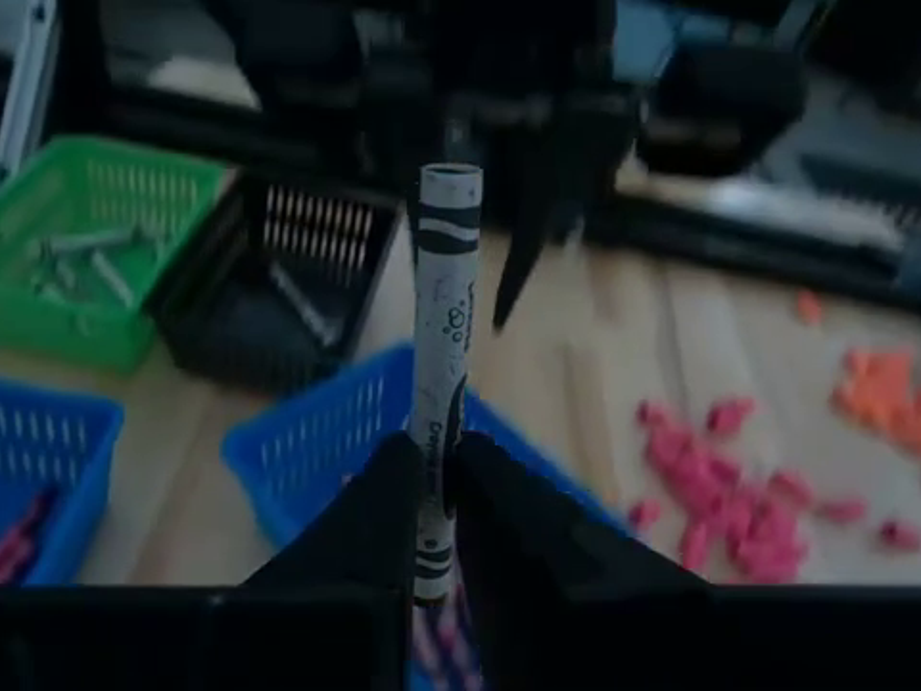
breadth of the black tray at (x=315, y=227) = 4.8 inches.
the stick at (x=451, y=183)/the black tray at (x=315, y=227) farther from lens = The black tray.
